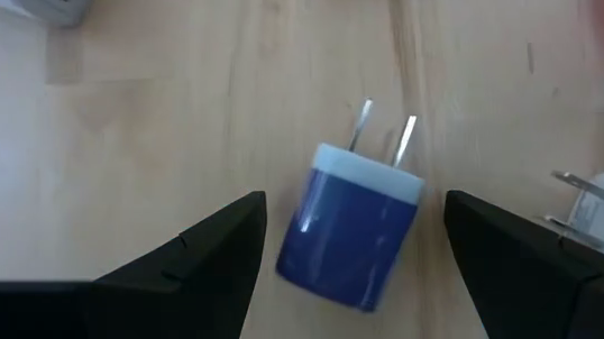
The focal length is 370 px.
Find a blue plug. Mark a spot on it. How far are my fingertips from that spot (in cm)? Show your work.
Where the fingertips would meet: pixel (359, 204), depth ≈ 11.0 cm
Blue plug: pixel (349, 223), depth ≈ 8.1 cm
Ahead = object depth − fingertip depth = 8.1 − 11.0 = -2.9 cm
Right of the fingertips ≈ -0.5 cm
Down from the fingertips ≈ 0.0 cm
Total distance = √(ahead² + right² + down²) = √((-2.9)² + (-0.5)² + 0.0²) = 2.9 cm
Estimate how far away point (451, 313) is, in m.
0.106
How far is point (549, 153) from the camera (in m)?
0.109
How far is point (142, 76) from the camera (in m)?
0.116
